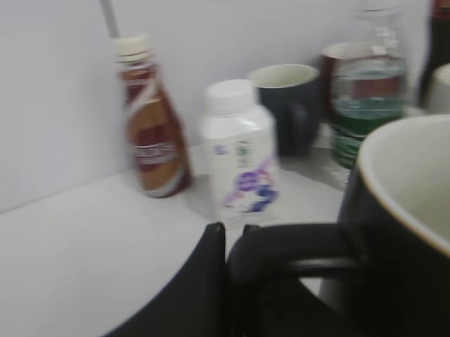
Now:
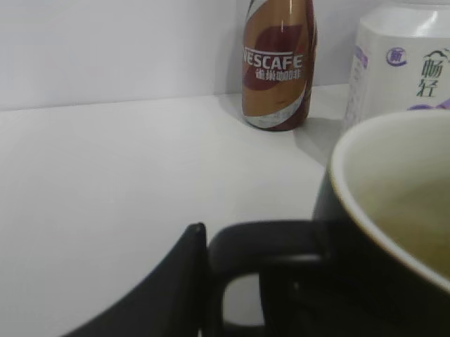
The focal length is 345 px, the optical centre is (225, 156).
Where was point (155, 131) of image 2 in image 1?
[74, 222]
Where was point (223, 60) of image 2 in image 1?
[119, 146]
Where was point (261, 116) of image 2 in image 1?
[156, 189]
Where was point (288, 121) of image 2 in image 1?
[176, 187]
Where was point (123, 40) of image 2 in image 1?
[29, 153]
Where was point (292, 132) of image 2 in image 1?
[181, 194]
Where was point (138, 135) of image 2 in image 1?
[60, 229]
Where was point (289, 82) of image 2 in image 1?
[168, 162]
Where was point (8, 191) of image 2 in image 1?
out of view
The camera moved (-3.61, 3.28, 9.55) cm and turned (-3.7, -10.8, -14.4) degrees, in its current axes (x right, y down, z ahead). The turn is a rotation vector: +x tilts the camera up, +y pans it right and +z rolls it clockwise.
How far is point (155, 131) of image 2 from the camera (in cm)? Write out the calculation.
Match in image 1: (74, 222)
Lens distortion: small
Corrected for the turn = (74, 222) rotated by (3.7, 10.8, 14.4) degrees = (139, 167)
Shift in y = 167 - 131 = 36 px
Pixels from centre = 167 - 156 = 11 px
Depth = (focal length × move down - pixels from centre × move ahead) / shift = (345 × 3.28 - 11 × 9.55) / 36 = (1131.6 - 105.05) / 36 = 1026.55 / 36 = 28.5 cm
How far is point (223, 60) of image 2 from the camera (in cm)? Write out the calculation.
Match in image 1: (119, 146)
Lens distortion: small
Corrected for the turn = (119, 146) rotated by (3.7, 10.8, 14.4) degrees = (194, 107)
Shift in y = 107 - 60 = 47 px
Pixels from centre = 107 - 156 = -49 px
Depth = (focal length × move down - pixels from centre × move ahead) / shift = (345 × 3.28 - (-49) × 9.55) / 47 = (1131.6 - (-467.95)) / 47 = 1599.55 / 47 = 34.0 cm
